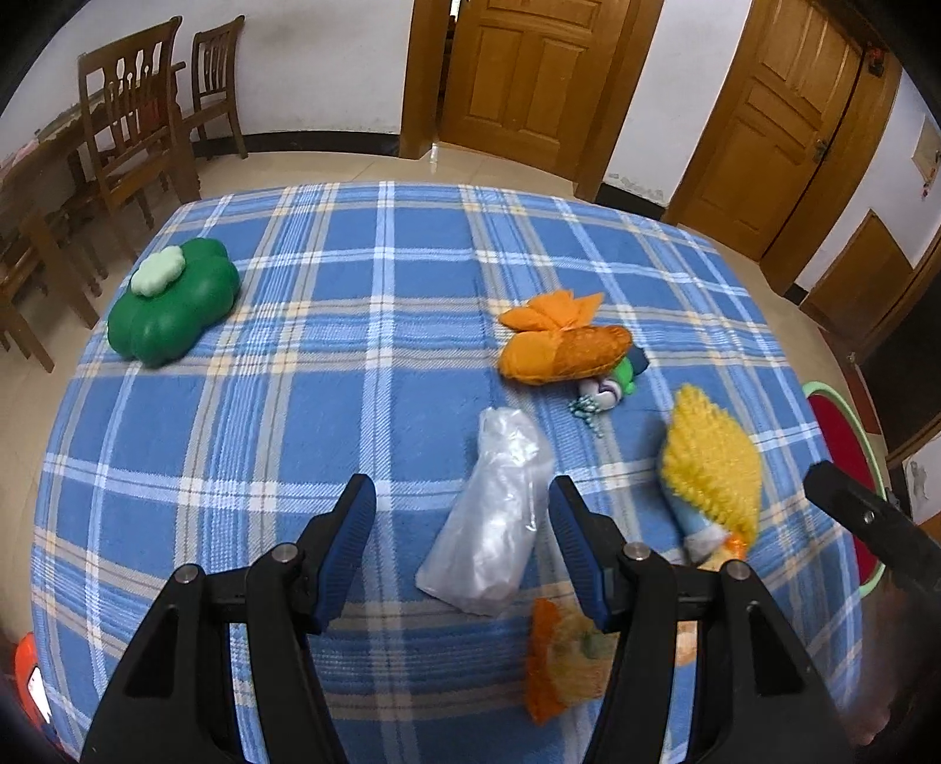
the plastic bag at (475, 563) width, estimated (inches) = 1.1
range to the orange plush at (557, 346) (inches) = 5.8
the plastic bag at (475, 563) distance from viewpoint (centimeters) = 10.3
